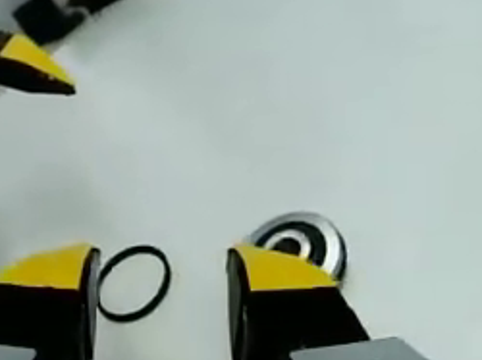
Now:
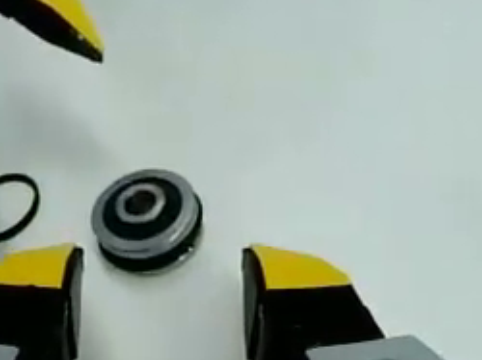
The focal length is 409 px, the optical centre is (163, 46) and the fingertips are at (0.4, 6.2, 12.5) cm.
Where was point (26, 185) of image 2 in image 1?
[153, 256]
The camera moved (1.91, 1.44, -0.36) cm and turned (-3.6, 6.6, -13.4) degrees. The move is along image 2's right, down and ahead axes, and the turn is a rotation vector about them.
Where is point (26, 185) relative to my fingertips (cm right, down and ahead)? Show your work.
In image 1: (153, 256)
Lens distortion: too large to triangulate
Depth ≈ 19.7 cm
Right of the camera ≈ -7.2 cm
Down from the camera ≈ 7.3 cm
Offset = (right, down, depth) - fingertips = (-7.2, 7.3, 19.7) - (0.4, 6.2, 12.5) = (-7.6, 1.1, 7.2) cm
Between the fingers? no
